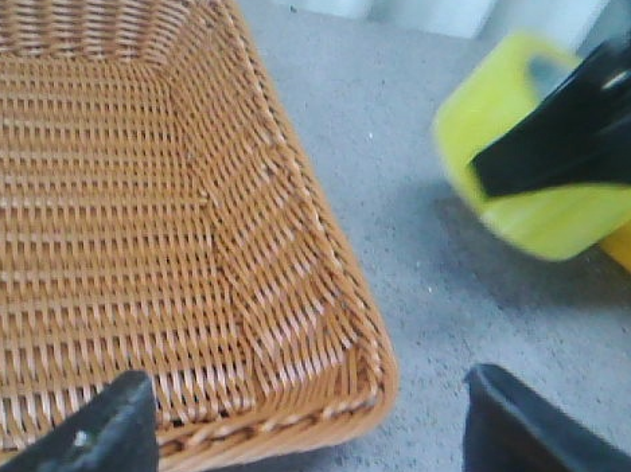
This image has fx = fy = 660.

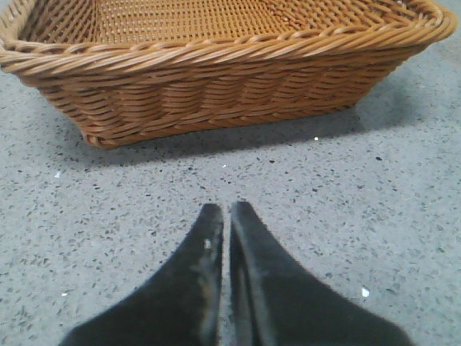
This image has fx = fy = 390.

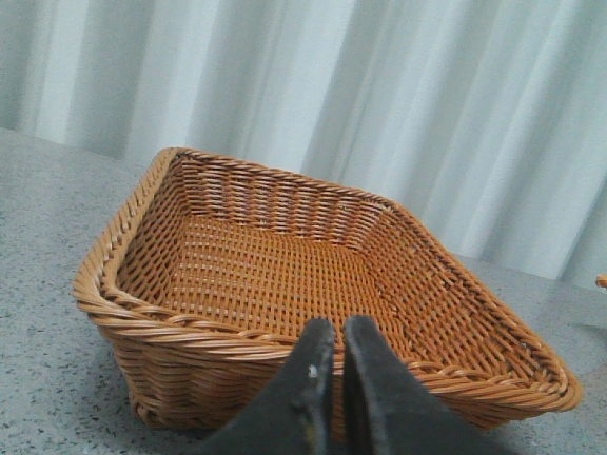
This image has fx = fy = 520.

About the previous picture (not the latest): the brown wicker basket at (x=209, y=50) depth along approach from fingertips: 8 cm.
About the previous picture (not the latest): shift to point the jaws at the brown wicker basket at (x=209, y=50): 1 cm left, then 5 cm up.
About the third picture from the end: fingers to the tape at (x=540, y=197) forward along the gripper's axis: 20 cm.
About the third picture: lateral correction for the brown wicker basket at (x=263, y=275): Left.
